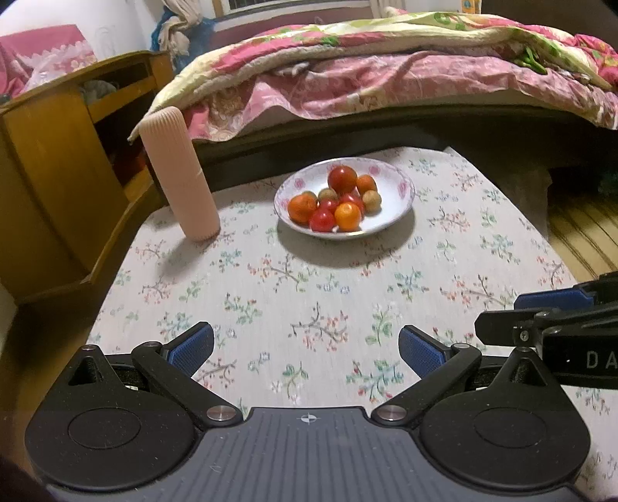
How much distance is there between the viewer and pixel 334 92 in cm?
40.5

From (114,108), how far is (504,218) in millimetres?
1125

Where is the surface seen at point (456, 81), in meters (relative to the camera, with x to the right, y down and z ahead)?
(0.271, -0.328, 0.402)

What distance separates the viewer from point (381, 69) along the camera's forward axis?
0.403m

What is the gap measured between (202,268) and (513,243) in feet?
1.279

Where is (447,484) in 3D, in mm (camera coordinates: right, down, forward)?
(26, 41, 37)

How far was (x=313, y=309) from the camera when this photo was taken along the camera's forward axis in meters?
0.283

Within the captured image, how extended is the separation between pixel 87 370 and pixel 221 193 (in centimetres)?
42.9

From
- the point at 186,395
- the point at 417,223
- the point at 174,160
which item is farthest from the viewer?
the point at 417,223

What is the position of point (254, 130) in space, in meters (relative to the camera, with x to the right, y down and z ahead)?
(-0.090, -0.217, 0.441)

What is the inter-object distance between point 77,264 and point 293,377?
67.7 cm

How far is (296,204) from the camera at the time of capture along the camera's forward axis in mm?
343

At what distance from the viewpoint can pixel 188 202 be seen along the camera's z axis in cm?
34.6

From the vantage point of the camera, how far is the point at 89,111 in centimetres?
60.8

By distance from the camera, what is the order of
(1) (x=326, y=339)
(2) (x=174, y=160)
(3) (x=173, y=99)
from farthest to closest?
(3) (x=173, y=99) > (2) (x=174, y=160) > (1) (x=326, y=339)

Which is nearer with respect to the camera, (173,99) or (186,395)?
(186,395)

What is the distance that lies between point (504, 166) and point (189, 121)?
664 mm

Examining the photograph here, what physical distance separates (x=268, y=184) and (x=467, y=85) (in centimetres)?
42.0

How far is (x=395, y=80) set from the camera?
400 millimetres

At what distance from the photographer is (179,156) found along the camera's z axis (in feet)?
1.005

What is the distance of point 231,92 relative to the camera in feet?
1.306

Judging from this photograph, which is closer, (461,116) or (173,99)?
(173,99)

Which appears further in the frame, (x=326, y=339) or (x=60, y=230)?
(x=60, y=230)
